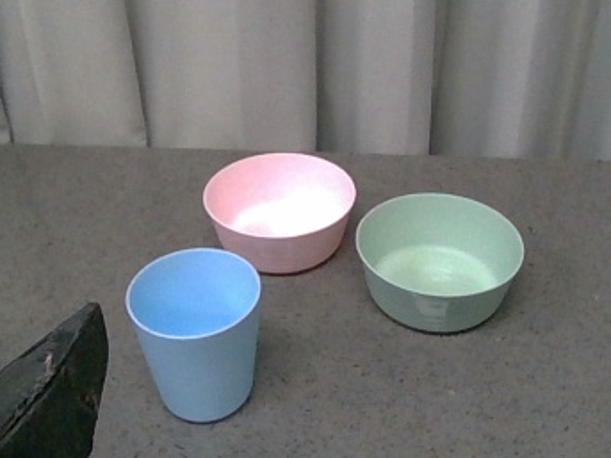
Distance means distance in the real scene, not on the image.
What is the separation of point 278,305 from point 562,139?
381mm

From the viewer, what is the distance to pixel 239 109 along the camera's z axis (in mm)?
682

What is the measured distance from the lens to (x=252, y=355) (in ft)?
1.393

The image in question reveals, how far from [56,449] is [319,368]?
0.389 metres

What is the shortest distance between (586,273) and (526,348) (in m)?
0.102

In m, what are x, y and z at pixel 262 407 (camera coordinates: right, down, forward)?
(-0.026, 0.108, 0.445)

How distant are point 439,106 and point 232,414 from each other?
393mm

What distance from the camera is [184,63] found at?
0.664 m

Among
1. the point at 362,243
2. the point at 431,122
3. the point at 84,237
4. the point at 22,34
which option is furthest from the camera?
the point at 431,122

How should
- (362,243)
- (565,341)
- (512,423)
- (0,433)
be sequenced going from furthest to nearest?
(362,243), (565,341), (512,423), (0,433)

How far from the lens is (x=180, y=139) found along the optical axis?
718mm

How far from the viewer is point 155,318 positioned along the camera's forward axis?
1.419ft

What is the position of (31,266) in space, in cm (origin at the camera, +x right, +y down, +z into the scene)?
(-21.3, 2.8, 56.0)

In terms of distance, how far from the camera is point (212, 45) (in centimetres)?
64.4

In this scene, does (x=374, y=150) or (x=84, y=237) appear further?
(x=374, y=150)

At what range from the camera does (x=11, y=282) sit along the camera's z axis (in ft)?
1.790

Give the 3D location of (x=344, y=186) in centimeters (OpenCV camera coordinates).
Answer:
(3.2, -3.6, 58.0)

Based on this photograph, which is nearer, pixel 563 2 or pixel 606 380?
pixel 606 380

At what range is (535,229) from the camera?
0.587 m

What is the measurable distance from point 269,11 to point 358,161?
0.543 ft

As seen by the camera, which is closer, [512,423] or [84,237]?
[512,423]

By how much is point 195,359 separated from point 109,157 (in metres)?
0.350

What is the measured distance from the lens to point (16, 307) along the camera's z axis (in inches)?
20.61
